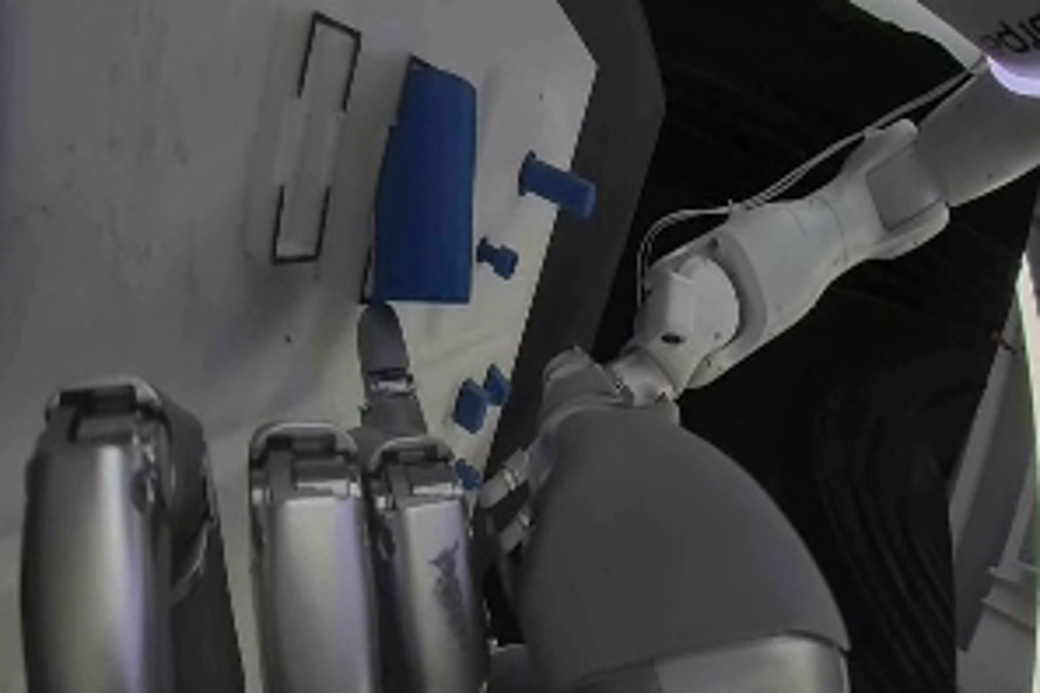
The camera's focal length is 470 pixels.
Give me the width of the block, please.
Roughly 3.0 cm.
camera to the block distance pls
The camera is 13.7 cm from the block.
